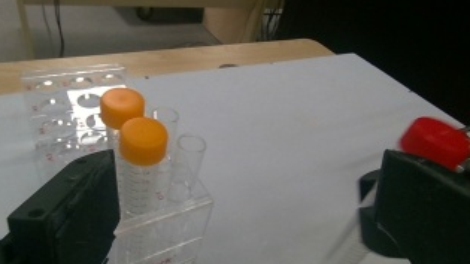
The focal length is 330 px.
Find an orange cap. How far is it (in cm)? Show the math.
Position in the image: (143, 132)
Edges: (120, 141), (166, 141)
Span in pixels = 166 - 120 = 46 px
True span ≈ 1.9 cm
Depth = focal length × true span / span in pixels = 330 × 1.9 / 46 = 13.6 cm
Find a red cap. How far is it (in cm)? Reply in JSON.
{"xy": [431, 140], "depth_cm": 11.4}
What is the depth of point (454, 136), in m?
0.115
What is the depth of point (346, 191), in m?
0.318
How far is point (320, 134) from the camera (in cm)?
38.1
